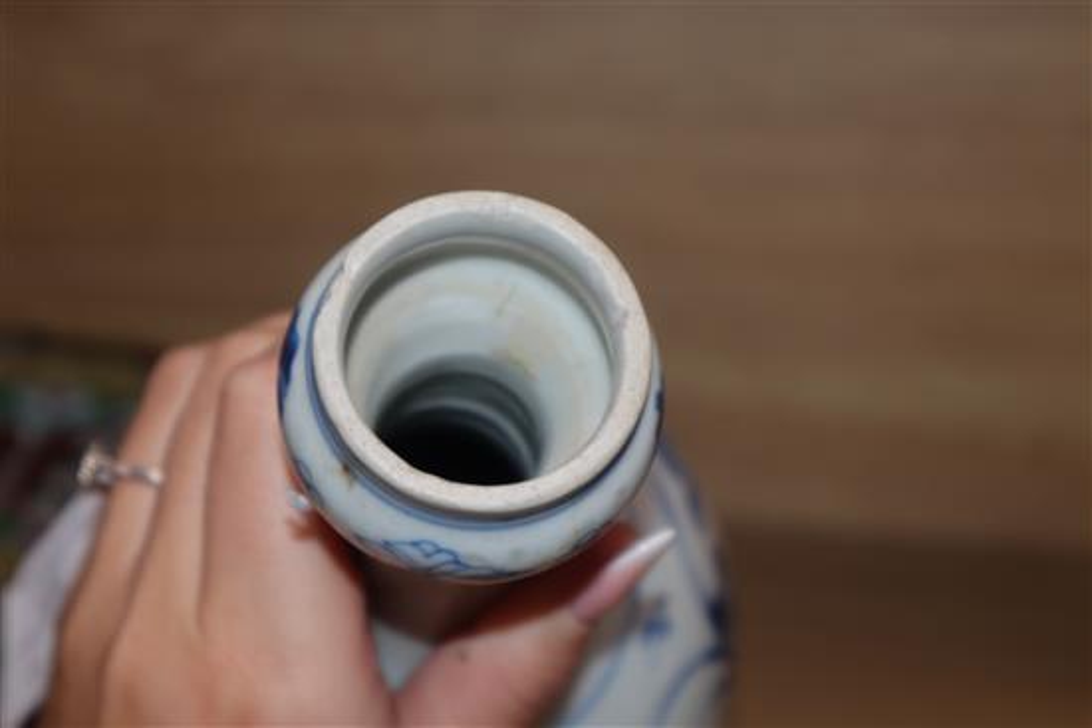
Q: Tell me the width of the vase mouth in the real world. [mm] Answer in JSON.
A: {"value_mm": 55}
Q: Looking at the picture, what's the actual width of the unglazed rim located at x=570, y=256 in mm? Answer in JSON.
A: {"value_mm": 52}
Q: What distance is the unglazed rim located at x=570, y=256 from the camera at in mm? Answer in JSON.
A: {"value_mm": 311}
